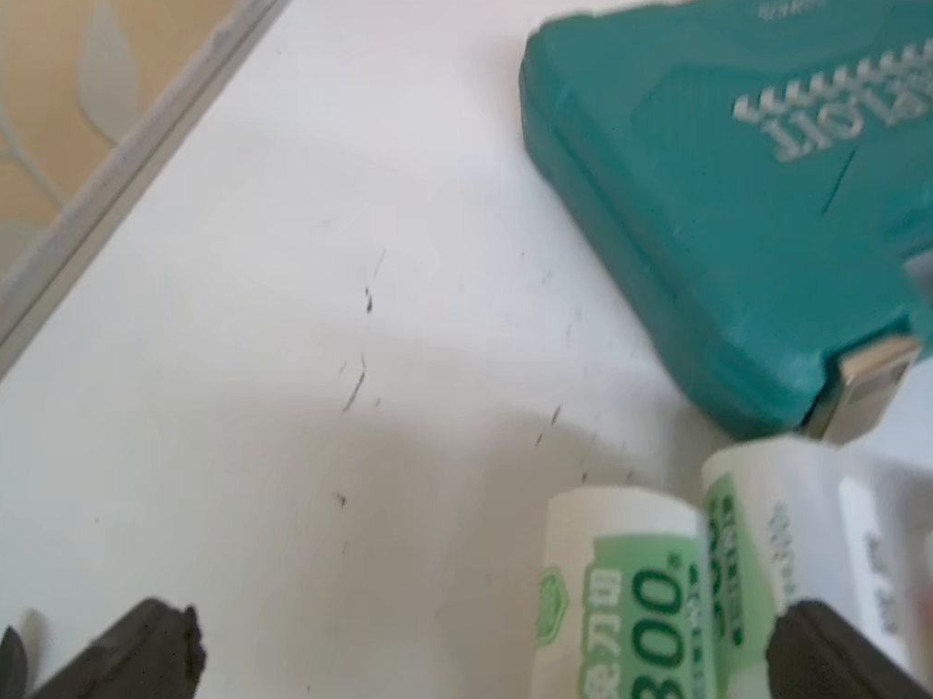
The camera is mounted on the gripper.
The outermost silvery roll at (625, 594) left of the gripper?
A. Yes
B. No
B
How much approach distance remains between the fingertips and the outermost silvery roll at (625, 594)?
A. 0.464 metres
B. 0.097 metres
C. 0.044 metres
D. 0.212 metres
C
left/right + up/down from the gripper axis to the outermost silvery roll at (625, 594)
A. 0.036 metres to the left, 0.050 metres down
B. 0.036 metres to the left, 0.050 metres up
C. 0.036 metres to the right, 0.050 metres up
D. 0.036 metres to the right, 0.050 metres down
D
